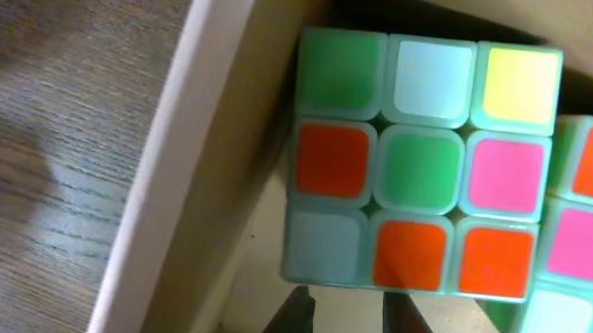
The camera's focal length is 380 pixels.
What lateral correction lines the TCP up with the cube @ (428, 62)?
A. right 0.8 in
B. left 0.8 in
A. right 0.8 in
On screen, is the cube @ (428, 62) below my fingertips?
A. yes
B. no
B. no
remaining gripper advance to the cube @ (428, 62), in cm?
1.0 cm
